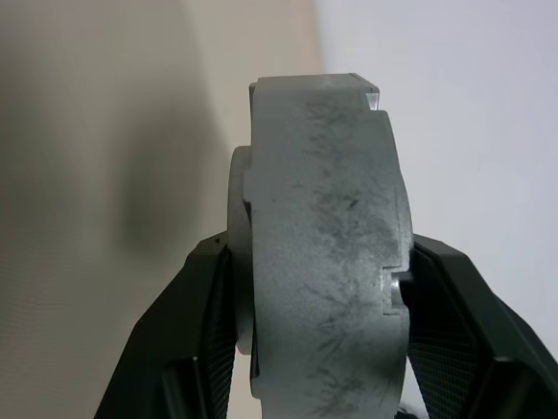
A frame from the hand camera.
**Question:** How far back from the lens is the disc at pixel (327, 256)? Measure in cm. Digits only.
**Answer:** 6.8

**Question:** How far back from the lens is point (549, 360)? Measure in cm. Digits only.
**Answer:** 6.0

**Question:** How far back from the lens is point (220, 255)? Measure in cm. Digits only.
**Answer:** 8.1

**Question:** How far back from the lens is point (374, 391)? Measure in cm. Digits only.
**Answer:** 7.2

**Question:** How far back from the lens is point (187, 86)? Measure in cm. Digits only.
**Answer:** 16.5

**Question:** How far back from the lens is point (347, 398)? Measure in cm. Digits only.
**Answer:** 7.3

